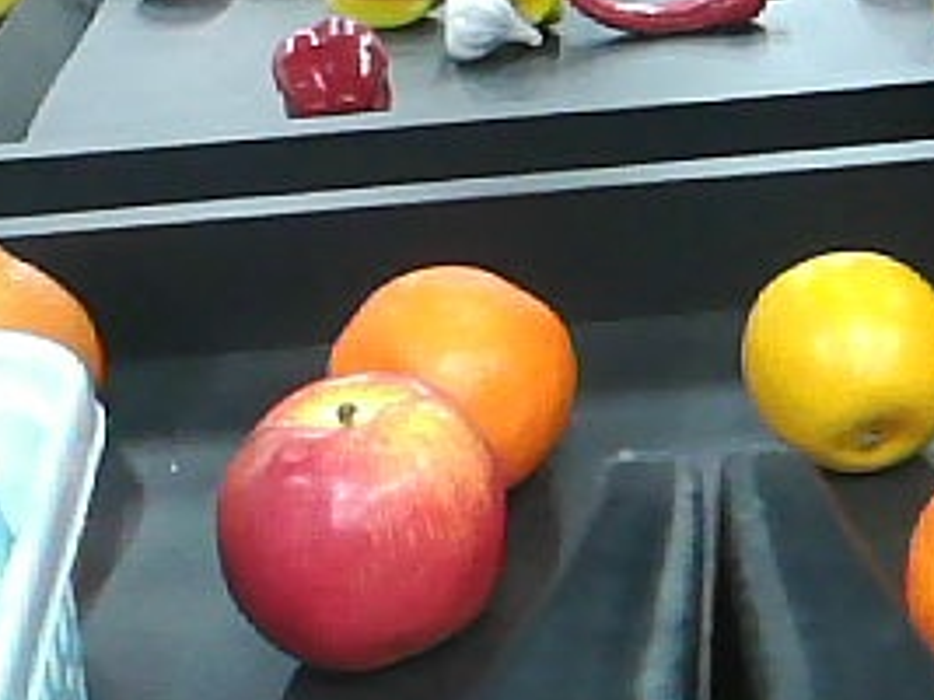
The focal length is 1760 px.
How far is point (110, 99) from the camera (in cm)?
126.6
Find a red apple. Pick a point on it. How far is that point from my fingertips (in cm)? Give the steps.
Where the fingertips would meet: pixel (694, 595), depth ≈ 12.0 cm
Red apple: pixel (365, 516), depth ≈ 57.2 cm
Ahead = object depth - fingertip depth = 57.2 - 12.0 = 45.2 cm
Right of the fingertips ≈ -10.6 cm
Down from the fingertips ≈ 8.7 cm
Total distance = √(ahead² + right² + down²) = √(45.2² + (-10.6)² + 8.7²) = 47.2 cm
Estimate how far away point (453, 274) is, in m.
0.714
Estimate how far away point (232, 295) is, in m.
0.848
